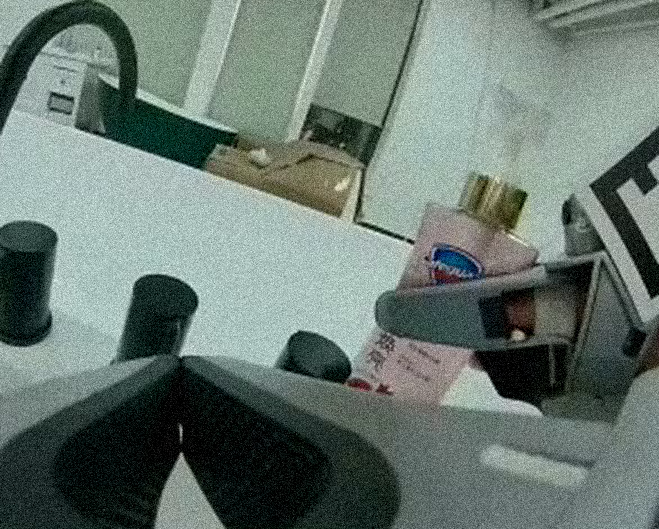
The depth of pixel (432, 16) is 2.80m.
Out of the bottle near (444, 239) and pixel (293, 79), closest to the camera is the bottle near (444, 239).
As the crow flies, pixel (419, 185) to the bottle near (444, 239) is 3.36m.
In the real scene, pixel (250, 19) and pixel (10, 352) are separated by 3.36m, point to point.
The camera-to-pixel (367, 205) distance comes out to 3.40m.
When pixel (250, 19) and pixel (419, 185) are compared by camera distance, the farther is pixel (419, 185).
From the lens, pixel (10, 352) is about 0.17m away.
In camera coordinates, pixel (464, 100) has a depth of 3.14m.
